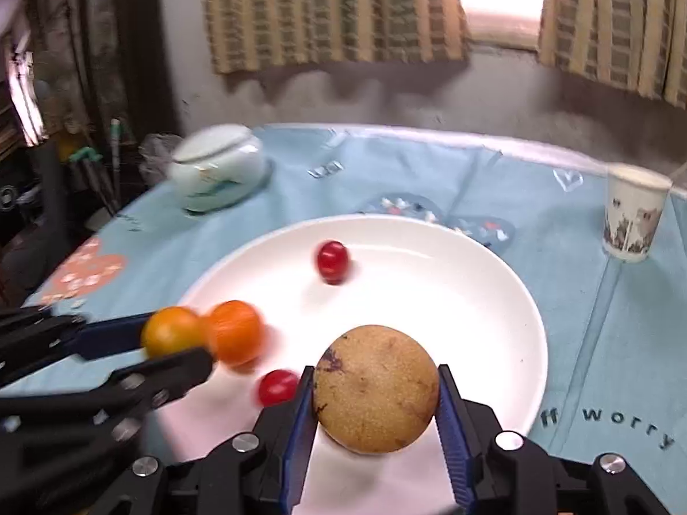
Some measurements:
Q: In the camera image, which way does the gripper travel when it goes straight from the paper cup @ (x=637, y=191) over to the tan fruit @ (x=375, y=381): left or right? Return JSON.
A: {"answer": "left"}
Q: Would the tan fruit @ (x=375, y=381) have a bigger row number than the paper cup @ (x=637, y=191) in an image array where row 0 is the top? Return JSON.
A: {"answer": "yes"}
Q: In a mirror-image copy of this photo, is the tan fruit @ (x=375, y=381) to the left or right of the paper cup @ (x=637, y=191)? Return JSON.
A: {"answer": "right"}
